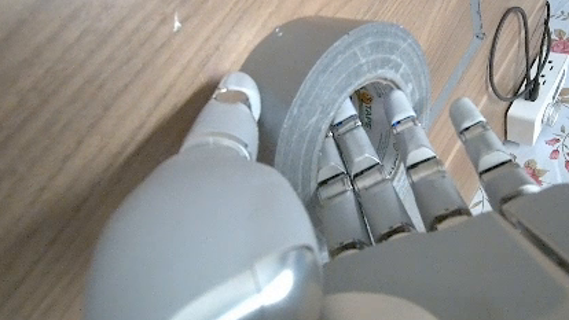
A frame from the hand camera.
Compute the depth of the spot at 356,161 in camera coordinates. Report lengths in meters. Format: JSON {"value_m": 0.114}
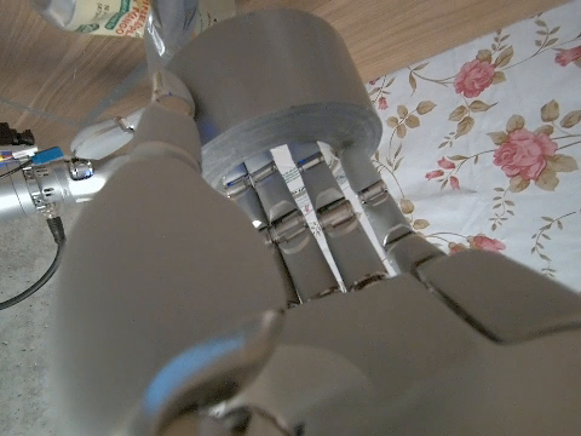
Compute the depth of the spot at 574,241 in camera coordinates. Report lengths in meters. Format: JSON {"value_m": 0.340}
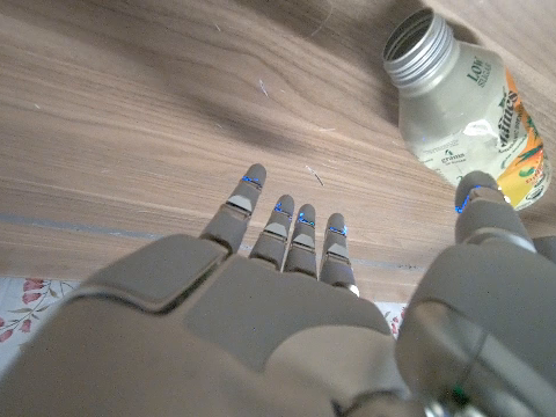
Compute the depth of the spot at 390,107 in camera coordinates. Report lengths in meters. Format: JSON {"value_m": 0.207}
